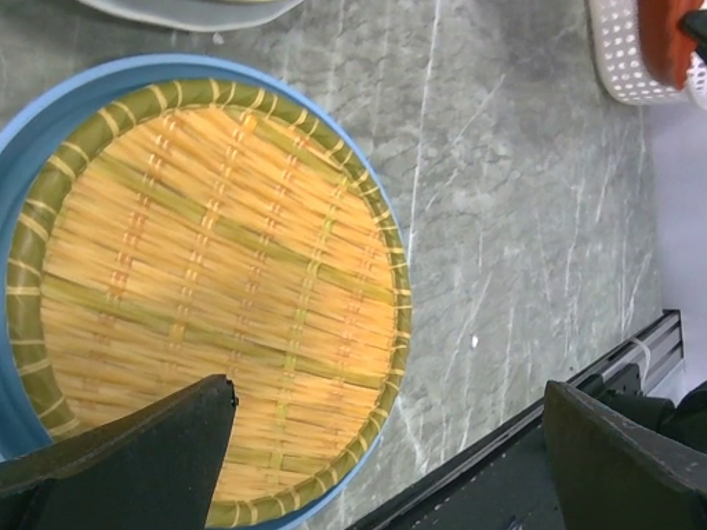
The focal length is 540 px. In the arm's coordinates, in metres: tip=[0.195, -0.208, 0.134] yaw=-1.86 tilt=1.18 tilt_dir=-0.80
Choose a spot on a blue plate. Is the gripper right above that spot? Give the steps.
Blue plate: at (6, 429)
Going straight down, the gripper lands at: (178, 376)
Offset right in the picture ≈ -0.067 m
Offset up in the picture ≈ -0.015 m
Picture right, in the arm's axes = (cos(yaw), sin(yaw)) = (cos(-1.86), sin(-1.86)) = (-0.285, -0.958)
Picture up, in the arm's axes = (-sin(yaw), cos(yaw)) = (0.958, -0.285)
Move = offset right × picture right + offset up × picture up = -0.067 × (-0.285, -0.958) + (-0.015) × (0.958, -0.285) = (0.005, 0.068) m
Goal = tip + move = (0.195, -0.208) + (0.005, 0.068) = (0.200, -0.140) m
Distance to move = √(0.005² + 0.068²) = 0.068 m
Lined up (within 0.02 m)? 0.068 ≥ 0.02, so no
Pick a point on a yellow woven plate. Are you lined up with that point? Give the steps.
Yellow woven plate: at (203, 233)
Going straight down, the gripper lands at: (178, 376)
Offset right in the picture ≈ -0.004 m
Offset up in the picture ≈ 0.057 m
Picture right, in the arm's axes = (cos(yaw), sin(yaw)) = (cos(-1.86), sin(-1.86)) = (-0.285, -0.958)
Picture up, in the arm's axes = (-sin(yaw), cos(yaw)) = (0.958, -0.285)
Move = offset right × picture right + offset up × picture up = -0.004 × (-0.285, -0.958) + 0.057 × (0.958, -0.285) = (0.056, -0.012) m
Goal = tip + move = (0.195, -0.208) + (0.056, -0.012) = (0.251, -0.220) m
Distance to move = √(0.056² + (-0.012)²) = 0.057 m
Lined up (within 0.02 m)? 0.057 ≥ 0.02, so no
